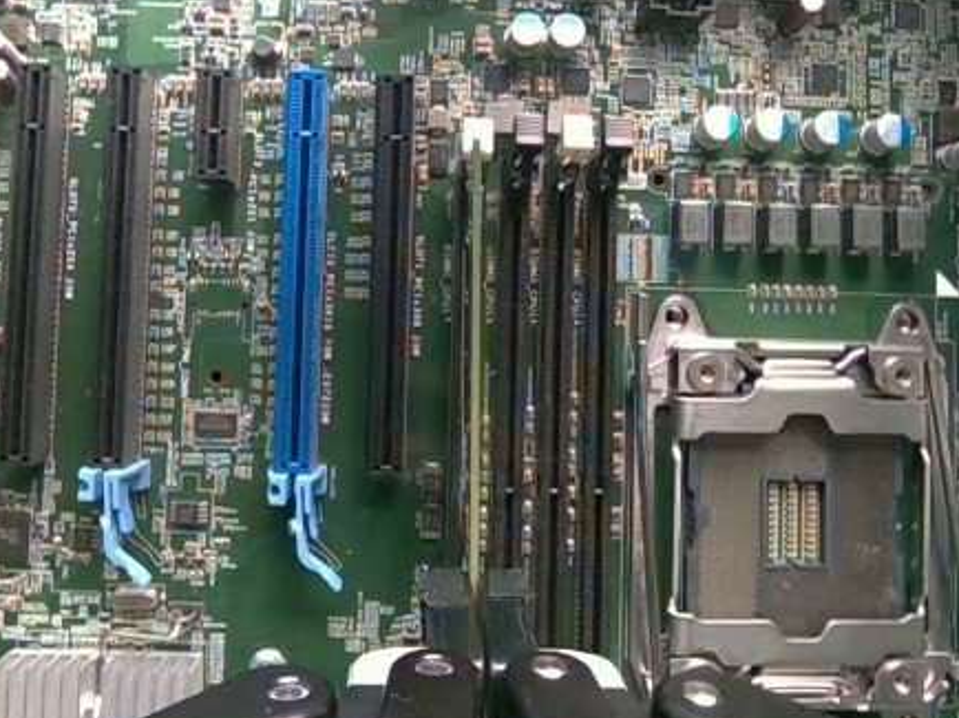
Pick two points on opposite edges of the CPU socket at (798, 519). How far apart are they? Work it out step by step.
True size ≈ 7.2 cm
Endpoints: (659, 522), (955, 517)
Size in pixels = √((955 - 659)² + (522 - 517)²) = 296 px
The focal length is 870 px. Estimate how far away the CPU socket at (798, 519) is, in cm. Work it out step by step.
Depth = focal length × true size / size in pixels = 870 × 7.2 / 296 = 21.2 cm
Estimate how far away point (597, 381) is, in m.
0.20
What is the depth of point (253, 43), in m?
0.21
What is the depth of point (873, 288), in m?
0.21
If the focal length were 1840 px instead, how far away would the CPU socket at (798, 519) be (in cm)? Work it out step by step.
Depth = focal length × true size / size in pixels = 1840 × 7.2 / 296 = 44.8 cm
